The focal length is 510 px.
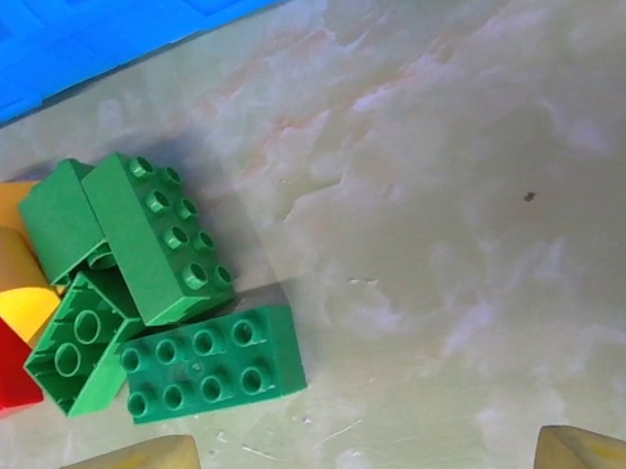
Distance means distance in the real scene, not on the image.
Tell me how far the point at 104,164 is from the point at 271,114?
0.214 ft

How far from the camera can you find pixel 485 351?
0.162 m

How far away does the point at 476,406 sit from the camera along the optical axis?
0.161 metres

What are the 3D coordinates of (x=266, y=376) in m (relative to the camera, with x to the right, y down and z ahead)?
(-0.015, 0.047, 0.169)

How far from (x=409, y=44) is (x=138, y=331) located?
5.85 inches

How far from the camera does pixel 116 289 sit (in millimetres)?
206

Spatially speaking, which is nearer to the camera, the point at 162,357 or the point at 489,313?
the point at 489,313

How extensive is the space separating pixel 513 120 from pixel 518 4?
41 millimetres

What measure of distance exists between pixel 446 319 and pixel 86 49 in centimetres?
16.4

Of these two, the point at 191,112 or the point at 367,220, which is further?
the point at 191,112

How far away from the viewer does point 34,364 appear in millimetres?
214

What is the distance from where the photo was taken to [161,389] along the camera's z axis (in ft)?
0.620

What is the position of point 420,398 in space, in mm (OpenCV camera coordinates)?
(36, 56, 169)

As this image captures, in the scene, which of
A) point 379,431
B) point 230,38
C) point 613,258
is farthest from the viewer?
point 230,38

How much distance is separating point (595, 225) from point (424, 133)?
0.065 metres

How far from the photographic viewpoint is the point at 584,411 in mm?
147

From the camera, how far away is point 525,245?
0.528 ft

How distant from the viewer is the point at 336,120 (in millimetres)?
195

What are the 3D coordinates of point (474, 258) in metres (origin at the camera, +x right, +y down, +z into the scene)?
(0.054, 0.008, 0.167)

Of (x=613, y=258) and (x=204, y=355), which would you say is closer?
(x=613, y=258)

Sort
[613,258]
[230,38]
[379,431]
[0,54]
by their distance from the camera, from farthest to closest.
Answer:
[230,38] → [0,54] → [379,431] → [613,258]

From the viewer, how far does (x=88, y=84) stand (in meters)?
0.250

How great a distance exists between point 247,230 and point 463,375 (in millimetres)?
98
